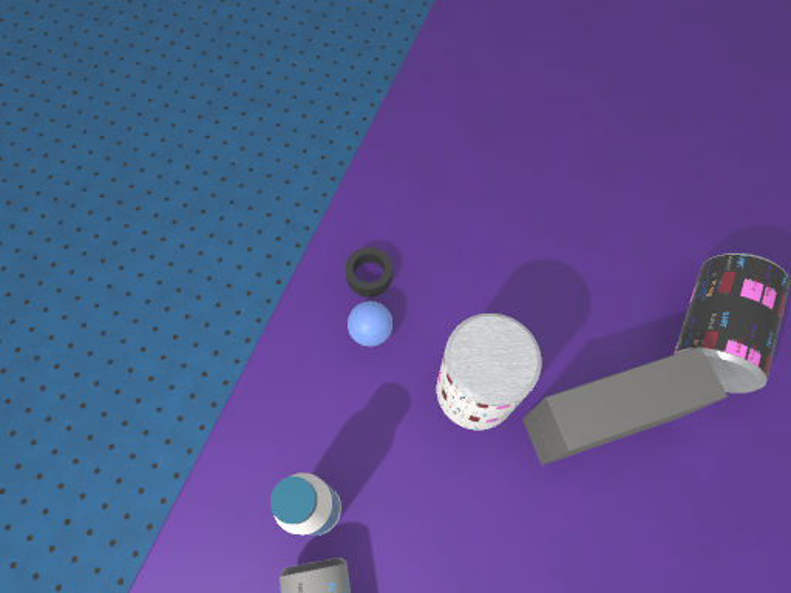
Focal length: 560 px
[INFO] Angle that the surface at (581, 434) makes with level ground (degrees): 0°
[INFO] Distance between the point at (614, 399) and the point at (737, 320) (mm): 143 millimeters
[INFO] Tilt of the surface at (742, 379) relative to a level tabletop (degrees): 90°
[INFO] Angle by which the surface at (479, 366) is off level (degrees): 0°
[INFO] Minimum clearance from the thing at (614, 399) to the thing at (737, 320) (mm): 11 millimeters
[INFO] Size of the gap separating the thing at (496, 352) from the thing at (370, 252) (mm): 97 millimeters
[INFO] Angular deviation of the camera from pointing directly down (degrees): 23°
